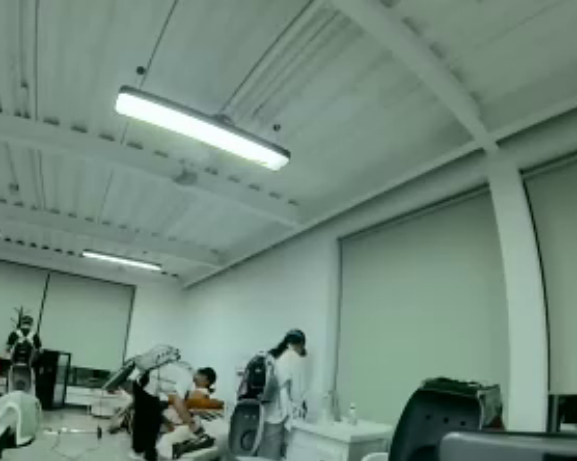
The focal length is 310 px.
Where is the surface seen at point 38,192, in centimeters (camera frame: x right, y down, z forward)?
(-280.3, -59.2, 296.3)

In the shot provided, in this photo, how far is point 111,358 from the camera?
4.292 metres

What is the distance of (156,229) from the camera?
157.36 inches

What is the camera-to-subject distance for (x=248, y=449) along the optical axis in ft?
6.417

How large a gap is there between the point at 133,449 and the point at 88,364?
224.4 cm

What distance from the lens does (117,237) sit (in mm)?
3887

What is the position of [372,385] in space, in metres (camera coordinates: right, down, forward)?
(0.771, 1.285, 2.505)

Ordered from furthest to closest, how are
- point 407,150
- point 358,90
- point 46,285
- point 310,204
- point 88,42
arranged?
point 46,285 → point 310,204 → point 407,150 → point 358,90 → point 88,42

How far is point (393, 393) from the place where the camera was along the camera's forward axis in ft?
7.706

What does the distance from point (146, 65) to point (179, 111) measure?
0.424 m

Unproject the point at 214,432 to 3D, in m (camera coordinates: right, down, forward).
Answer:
(-0.718, 2.128, 2.794)

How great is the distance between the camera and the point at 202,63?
184.5cm

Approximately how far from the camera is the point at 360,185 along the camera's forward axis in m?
2.910

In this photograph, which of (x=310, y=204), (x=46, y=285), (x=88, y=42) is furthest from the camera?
(x=46, y=285)

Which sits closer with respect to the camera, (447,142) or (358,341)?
(447,142)

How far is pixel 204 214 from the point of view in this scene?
11.952 ft

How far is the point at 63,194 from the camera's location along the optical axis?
3.060 meters

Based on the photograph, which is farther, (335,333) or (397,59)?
(335,333)

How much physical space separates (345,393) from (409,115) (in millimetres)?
2322

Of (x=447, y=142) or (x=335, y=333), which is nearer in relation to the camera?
(x=447, y=142)

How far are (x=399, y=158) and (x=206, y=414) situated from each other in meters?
3.499

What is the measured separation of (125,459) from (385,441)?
8.614 ft

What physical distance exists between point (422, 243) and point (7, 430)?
3.459 meters
